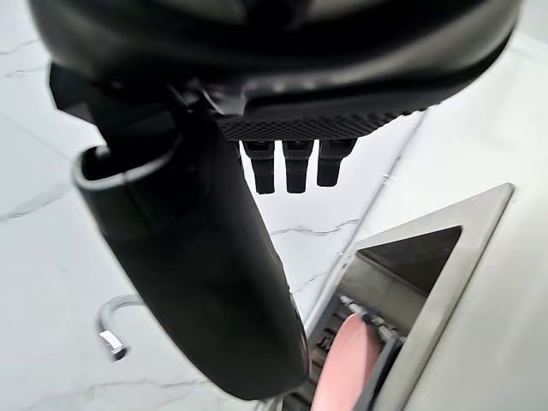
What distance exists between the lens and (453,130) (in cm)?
62.6

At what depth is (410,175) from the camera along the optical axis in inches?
24.41

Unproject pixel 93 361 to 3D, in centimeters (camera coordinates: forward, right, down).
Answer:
(58.9, -42.5, 34.7)

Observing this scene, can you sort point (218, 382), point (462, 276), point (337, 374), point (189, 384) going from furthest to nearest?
point (189, 384) → point (337, 374) → point (462, 276) → point (218, 382)

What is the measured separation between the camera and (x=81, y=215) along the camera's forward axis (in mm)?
641

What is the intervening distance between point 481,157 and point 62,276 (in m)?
1.040

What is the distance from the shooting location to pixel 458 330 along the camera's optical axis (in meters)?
0.089

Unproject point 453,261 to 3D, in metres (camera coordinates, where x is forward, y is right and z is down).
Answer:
(0.120, 0.081, 0.024)

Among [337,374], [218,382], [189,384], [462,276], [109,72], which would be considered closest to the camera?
[109,72]

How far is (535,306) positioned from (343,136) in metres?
0.068

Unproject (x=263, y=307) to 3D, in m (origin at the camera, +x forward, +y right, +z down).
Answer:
(0.064, -0.004, 0.024)

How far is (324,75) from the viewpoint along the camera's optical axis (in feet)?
0.162

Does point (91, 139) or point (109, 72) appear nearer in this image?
point (109, 72)

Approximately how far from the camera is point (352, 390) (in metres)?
0.243

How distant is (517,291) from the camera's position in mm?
72

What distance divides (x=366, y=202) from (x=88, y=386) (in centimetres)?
77.2

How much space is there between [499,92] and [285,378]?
33.25 inches

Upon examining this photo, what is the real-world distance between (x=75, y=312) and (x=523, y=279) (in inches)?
31.25

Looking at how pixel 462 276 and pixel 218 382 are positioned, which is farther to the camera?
pixel 462 276

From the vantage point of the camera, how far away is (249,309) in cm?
6.2

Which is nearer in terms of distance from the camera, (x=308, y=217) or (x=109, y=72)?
(x=109, y=72)

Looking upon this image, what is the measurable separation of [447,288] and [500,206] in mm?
41

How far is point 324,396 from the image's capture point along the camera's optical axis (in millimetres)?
299
